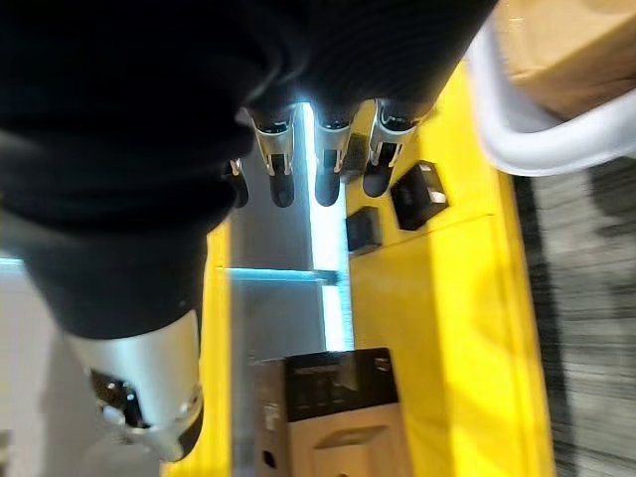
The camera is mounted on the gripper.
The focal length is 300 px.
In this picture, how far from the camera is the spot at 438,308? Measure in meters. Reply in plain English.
The camera sees the spot at 438,308 at a depth of 0.539 meters.
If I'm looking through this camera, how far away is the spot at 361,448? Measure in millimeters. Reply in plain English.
Relative to the camera, the spot at 361,448 sits at a depth of 564 millimeters.
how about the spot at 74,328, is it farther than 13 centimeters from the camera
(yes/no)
No
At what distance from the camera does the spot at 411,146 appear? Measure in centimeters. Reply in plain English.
Measured from the camera, the spot at 411,146 is 61.1 centimeters away.
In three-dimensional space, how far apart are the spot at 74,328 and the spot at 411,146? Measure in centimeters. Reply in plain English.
A straight line from the spot at 74,328 to the spot at 411,146 would be 64.3 centimeters long.
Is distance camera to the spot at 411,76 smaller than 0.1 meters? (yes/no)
Yes
